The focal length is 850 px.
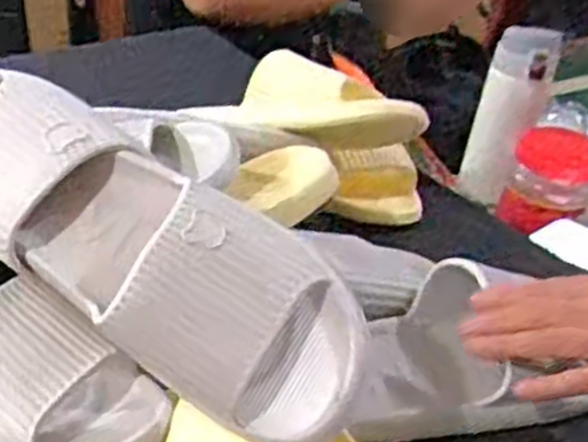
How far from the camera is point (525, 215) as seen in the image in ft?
3.222

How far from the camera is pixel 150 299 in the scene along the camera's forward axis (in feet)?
1.374

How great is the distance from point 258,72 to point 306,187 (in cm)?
16.3

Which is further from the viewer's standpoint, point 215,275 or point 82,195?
point 82,195

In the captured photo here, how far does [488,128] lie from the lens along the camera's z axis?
1073 millimetres

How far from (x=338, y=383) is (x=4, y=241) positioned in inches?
7.97

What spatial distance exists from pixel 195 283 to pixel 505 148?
699mm

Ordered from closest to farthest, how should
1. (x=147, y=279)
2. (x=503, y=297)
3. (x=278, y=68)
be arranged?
1. (x=147, y=279)
2. (x=503, y=297)
3. (x=278, y=68)

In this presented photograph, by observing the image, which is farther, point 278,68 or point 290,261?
point 278,68

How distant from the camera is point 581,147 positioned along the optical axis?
0.970 metres

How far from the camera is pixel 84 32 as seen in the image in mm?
1800

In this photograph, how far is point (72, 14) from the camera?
179.8 cm

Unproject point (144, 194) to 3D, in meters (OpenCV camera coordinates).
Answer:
(-0.087, -0.016, 0.493)

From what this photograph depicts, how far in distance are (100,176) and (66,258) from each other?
0.054m

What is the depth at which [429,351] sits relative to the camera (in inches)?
24.04

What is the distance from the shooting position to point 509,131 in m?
1.045

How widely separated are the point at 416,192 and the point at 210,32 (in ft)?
1.941

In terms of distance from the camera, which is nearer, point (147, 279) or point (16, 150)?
point (147, 279)

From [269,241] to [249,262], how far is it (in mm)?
19

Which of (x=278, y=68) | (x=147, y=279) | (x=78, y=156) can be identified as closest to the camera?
(x=147, y=279)

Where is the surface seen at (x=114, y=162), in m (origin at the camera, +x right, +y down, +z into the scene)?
(-0.106, -0.035, 0.499)

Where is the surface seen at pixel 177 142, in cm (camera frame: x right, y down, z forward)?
(-8.6, -5.7, 62.2)

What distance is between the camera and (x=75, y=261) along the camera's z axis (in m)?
0.481
